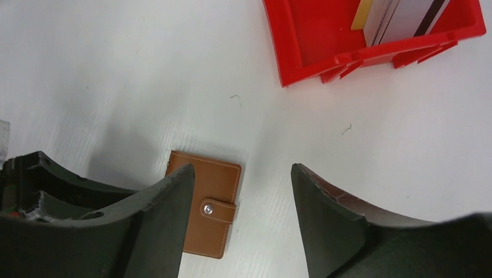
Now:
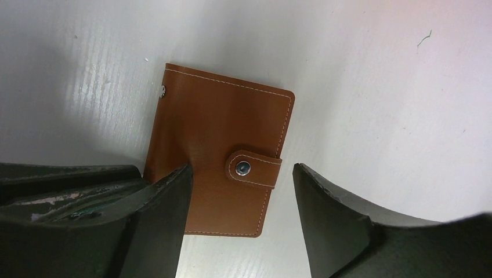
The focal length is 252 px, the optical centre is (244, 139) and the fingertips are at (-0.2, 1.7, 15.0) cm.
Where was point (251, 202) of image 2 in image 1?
[215, 233]
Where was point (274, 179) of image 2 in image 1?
[231, 217]
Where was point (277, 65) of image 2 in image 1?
[233, 150]
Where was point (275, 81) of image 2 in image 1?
[232, 159]
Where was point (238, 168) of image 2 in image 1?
[205, 209]
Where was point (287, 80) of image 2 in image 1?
[239, 159]
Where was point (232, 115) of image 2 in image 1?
[203, 178]
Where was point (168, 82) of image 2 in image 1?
[171, 160]
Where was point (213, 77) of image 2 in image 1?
[197, 157]
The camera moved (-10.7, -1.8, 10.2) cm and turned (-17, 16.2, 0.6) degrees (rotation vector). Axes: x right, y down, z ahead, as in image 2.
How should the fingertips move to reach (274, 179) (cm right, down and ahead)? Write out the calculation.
Match in image 1: (231, 217)
Lens distortion: small
Without the rotation = (231, 217) rotated by (17, -16.2, -0.6) degrees = (159, 142)
Disparity in x = 159 − 274 = -115 px
Pixels from centre = 159 − 244 = -85 px
Depth = (focal length × move right − pixels from centre × move ahead) ÷ disparity = (252 × (-10.7) − (-85) × 10.2) ÷ (-115) = (-2696.4 − (-867)) ÷ (-115) = -1829.4 ÷ (-115) = 15.9 cm
Right of the camera = (x − centre x) × depth ÷ focal length = (274 − 244) × 15.9 ÷ 252 = 1.9 cm
Down from the camera = (y − centre y) × depth ÷ focal length = (179 − 139) × 15.9 ÷ 252 = 2.5 cm
Offset = (right, down, depth) − fingertips = (1.9, 2.5, 15.9) − (-0.2, 1.7, 15.0) = (2.1, 0.8, 0.9) cm
Between the fingers? maybe
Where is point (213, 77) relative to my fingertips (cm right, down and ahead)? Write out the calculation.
Match in image 1: (197, 157)
Lens distortion: small
Without the rotation = (197, 157) rotated by (17, -16.2, -0.6) degrees = (114, 80)
Disparity in x = 114 − 213 = -99 px
Pixels from centre = 114 − 244 = -130 px
Depth = (focal length × move right − pixels from centre × move ahead) ÷ disparity = (252 × (-10.7) − (-130) × 10.2) ÷ (-99) = (-2696.4 − (-1326)) ÷ (-99) = -1370.4 ÷ (-99) = 13.8 cm
Right of the camera = (x − centre x) × depth ÷ focal length = (213 − 244) × 13.8 ÷ 252 = -1.7 cm
Down from the camera = (y − centre y) × depth ÷ focal length = (77 − 139) × 13.8 ÷ 252 = -3.4 cm
Offset = (right, down, depth) − fingertips = (-1.7, -3.4, 13.8) − (-0.2, 1.7, 15.0) = (-1.5, -5.1, -1.2) cm
Between the fingers? no
